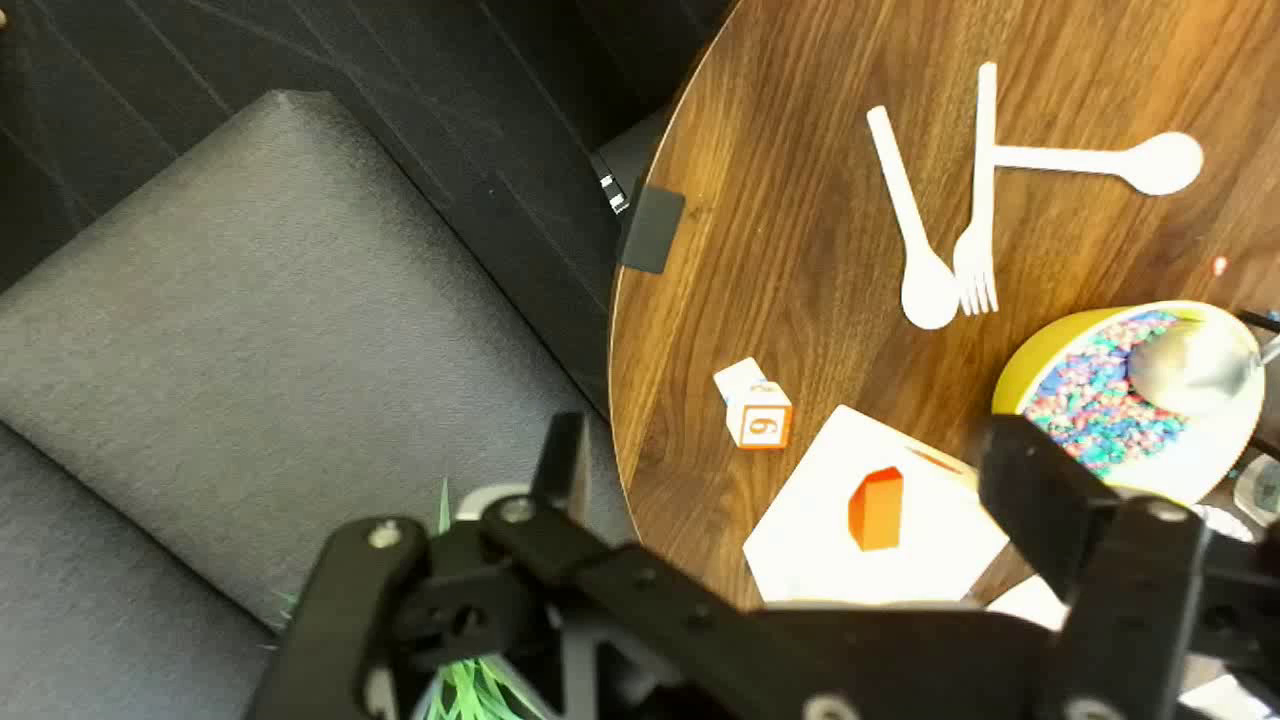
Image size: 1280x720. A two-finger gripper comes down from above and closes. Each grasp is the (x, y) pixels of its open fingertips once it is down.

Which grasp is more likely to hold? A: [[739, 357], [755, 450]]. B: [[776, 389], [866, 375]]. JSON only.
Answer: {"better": "A", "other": "finger_hits_object"}

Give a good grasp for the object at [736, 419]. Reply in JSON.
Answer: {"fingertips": [[698, 414], [800, 396]]}

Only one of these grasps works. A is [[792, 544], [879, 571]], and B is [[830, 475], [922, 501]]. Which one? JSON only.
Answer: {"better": "B", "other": "misses"}

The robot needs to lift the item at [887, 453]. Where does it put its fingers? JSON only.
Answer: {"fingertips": [[837, 476], [918, 484]]}

